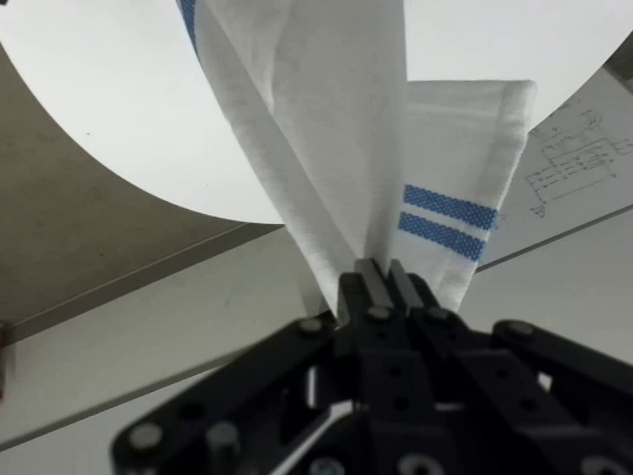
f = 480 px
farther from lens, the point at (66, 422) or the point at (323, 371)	The point at (66, 422)
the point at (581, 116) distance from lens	6.1 ft
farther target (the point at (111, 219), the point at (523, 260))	The point at (111, 219)
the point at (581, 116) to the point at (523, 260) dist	2.1 ft
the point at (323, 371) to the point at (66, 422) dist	7.4 ft
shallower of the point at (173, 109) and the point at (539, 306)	The point at (173, 109)
